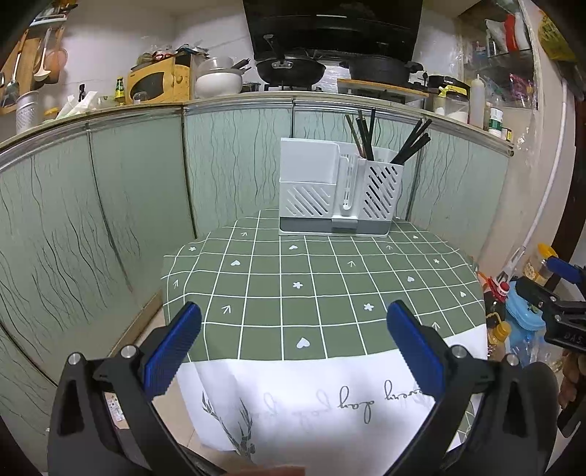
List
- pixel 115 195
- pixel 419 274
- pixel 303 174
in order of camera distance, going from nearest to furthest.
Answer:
pixel 419 274, pixel 303 174, pixel 115 195

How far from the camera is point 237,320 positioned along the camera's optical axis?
265 millimetres

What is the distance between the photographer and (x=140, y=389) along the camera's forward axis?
1.82 inches

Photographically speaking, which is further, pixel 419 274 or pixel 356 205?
pixel 356 205

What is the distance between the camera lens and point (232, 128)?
729 mm

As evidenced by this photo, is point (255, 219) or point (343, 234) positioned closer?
point (343, 234)

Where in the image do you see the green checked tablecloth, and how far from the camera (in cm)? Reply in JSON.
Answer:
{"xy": [315, 289], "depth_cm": 32.0}

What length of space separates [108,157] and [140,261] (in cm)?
37.3

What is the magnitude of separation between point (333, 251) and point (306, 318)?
0.542ft

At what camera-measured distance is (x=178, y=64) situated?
2.458ft

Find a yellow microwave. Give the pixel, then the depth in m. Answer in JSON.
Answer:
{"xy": [158, 82], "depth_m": 0.771}

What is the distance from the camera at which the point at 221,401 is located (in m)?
0.186

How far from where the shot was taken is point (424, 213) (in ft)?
2.414

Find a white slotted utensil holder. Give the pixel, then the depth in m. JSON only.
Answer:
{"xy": [335, 194], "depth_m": 0.417}

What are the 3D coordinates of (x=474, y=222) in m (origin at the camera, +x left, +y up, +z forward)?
(-0.745, 0.081, 0.704)

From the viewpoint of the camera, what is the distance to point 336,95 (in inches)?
24.34

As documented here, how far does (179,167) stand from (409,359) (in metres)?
0.959

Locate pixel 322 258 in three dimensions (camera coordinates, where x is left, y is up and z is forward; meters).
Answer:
(-0.052, -0.028, 0.388)

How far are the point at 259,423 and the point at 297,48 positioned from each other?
47.75 inches

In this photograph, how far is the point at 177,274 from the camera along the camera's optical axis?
1.102 feet
